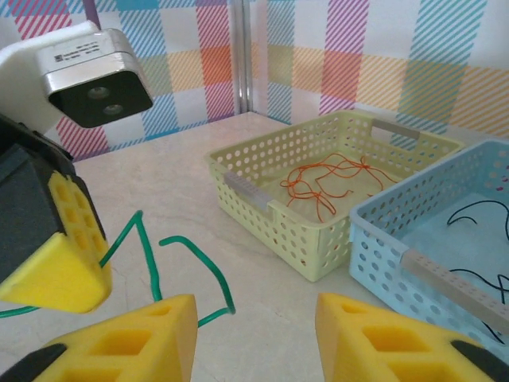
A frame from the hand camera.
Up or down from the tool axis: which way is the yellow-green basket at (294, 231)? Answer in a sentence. In the end effector's frame, the vertical direction toward the yellow-green basket at (294, 231) is down.
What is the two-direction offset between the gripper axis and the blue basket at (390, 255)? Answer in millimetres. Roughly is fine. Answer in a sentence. The alignment correction needed for the blue basket at (390, 255) in the end effector's frame is 116 mm right and 92 mm down.
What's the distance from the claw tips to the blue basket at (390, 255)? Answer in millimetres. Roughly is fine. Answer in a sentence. The blue basket at (390, 255) is located 208 mm from the end effector's fingertips.
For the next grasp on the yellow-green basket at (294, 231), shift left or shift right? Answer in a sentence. With respect to the fingers, the yellow-green basket at (294, 231) is located on the right.
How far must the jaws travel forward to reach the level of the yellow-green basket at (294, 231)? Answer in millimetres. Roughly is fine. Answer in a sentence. Projected onto the approach axis, the distance from the fingertips to the yellow-green basket at (294, 231) comes to 193 mm.
